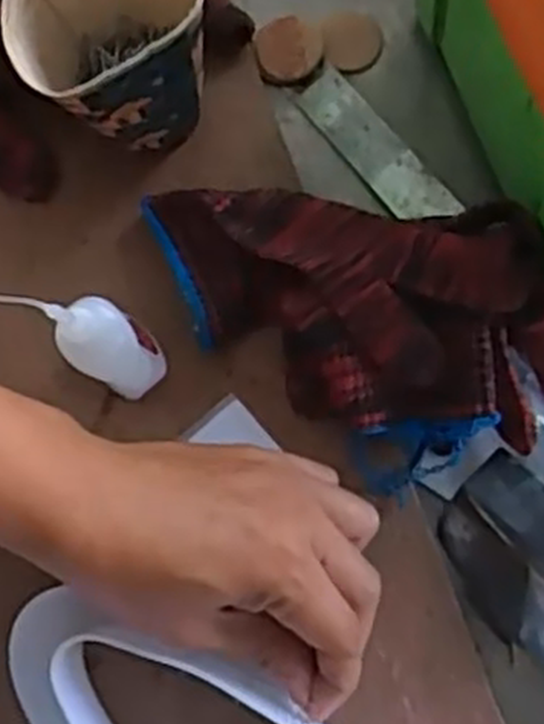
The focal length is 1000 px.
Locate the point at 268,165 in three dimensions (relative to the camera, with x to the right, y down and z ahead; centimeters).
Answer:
(-0.2, -9.6, 48.1)

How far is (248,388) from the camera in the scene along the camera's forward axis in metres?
0.46

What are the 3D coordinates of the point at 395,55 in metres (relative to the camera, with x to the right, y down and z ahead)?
(0.063, -0.158, 0.501)

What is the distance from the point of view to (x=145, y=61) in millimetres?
396

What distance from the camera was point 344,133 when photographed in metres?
0.49

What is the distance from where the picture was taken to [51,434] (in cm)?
38.4

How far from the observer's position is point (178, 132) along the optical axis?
0.48 m

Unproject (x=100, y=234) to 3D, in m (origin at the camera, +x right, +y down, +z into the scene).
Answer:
(-0.082, -0.062, 0.480)

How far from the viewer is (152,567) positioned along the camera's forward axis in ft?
1.23

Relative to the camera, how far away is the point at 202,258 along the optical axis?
459 mm

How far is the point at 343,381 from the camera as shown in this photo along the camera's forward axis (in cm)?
42.9

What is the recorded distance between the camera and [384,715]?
0.43m

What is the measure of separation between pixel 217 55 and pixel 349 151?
0.266 feet

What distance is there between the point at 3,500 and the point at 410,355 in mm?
173
